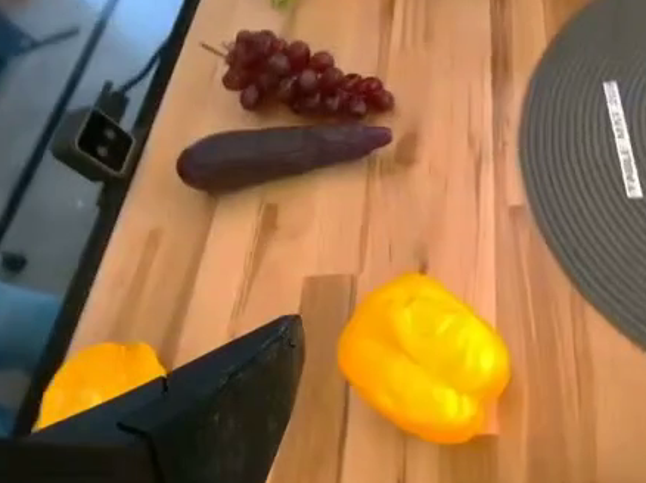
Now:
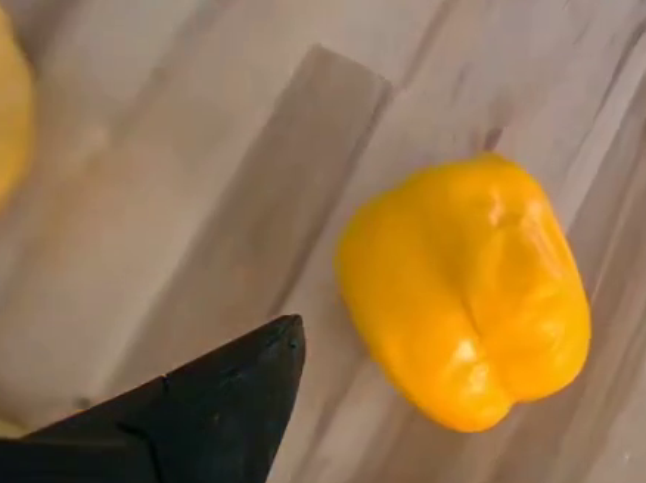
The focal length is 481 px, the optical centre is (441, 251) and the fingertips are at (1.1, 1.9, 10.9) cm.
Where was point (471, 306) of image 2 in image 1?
[408, 352]
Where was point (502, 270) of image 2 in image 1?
[414, 326]
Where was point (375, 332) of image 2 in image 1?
[370, 394]
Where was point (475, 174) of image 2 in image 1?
[387, 289]
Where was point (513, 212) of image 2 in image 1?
[412, 297]
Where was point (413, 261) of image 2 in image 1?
[371, 346]
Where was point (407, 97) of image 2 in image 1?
[365, 276]
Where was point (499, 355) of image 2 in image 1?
[441, 372]
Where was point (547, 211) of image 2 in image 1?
[436, 288]
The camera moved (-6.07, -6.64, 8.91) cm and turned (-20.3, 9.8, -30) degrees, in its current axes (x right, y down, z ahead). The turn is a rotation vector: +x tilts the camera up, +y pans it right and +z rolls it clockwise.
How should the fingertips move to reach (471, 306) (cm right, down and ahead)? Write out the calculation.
Match in image 1: (408, 352)
Lens distortion: small
Without the rotation = (408, 352) rotated by (20.3, -9.8, 30) degrees = (324, 134)
Disparity in y = 134 - 306 = -172 px
Pixels from centre = 134 - 251 = -117 px
Depth = (focal length * move down - pixels from centre * move ahead) / disparity = (481 * (-6.64) - (-117) * 8.91) / (-172) = (-3193.84 - (-1042.47)) / (-172) = -2151.37 / (-172) = 12.5 cm
Right of the camera = (x - centre x) * depth / focal length = (471 - 441) * 12.5 / 481 = 0.8 cm
Down from the camera = (y - centre y) * depth / focal length = (306 - 251) * 12.5 / 481 = 1.4 cm
Offset = (right, down, depth) - fingertips = (0.8, 1.4, 12.5) - (1.1, 1.9, 10.9) = (-0.3, -0.5, 1.6) cm
Between the fingers? no
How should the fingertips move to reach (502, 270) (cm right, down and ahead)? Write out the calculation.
Match in image 1: (414, 326)
Lens distortion: small
Without the rotation = (414, 326) rotated by (20.3, -9.8, 30) degrees = (341, 114)
Disparity in x = 341 - 502 = -161 px
Pixels from centre = 341 - 441 = -100 px
Depth = (focal length * move right - pixels from centre * move ahead) / disparity = (481 * (-6.07) - (-100) * 8.91) / (-161) = (-2919.67 - (-891)) / (-161) = -2028.67 / (-161) = 12.6 cm
Right of the camera = (x - centre x) * depth / focal length = (502 - 441) * 12.6 / 481 = 1.6 cm
Down from the camera = (y - centre y) * depth / focal length = (270 - 251) * 12.6 / 481 = 0.5 cm
Offset = (right, down, depth) - fingertips = (1.6, 0.5, 12.6) - (1.1, 1.9, 10.9) = (0.5, -1.4, 1.7) cm
Between the fingers? no
